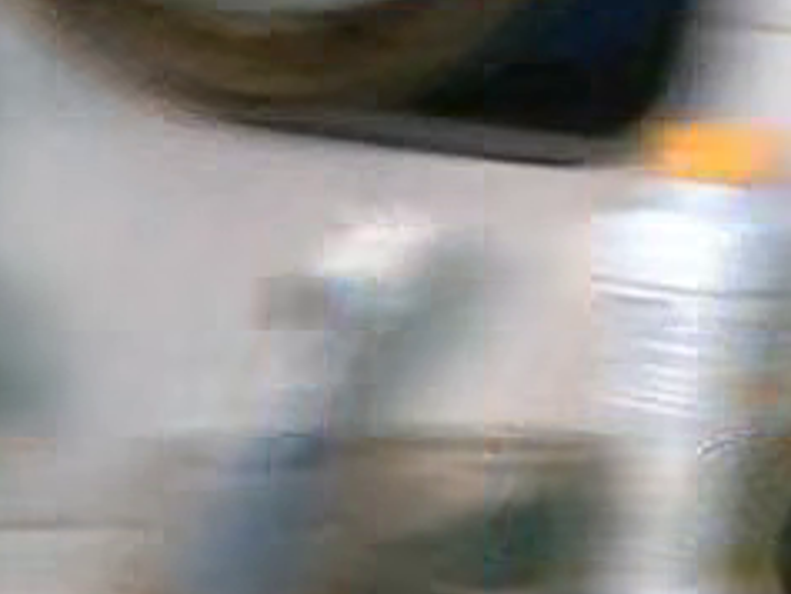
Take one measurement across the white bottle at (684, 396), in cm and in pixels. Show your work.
Actual span ≈ 7.7 cm
Edge pixels: (599, 395), (779, 398)
Span in pixels = √((779 - 599)² + (398 - 395)²) = 180 px
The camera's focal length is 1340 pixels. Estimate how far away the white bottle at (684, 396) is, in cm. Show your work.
Depth = focal length · actual span / span in pixels = 1340 · 7.7 / 180 = 57.3 cm
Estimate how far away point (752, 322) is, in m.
0.537
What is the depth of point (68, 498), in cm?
56.8
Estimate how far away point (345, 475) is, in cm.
52.6
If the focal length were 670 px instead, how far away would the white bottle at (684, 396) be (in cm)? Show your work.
Depth = focal length · actual span / span in pixels = 670 · 7.7 / 180 = 28.7 cm
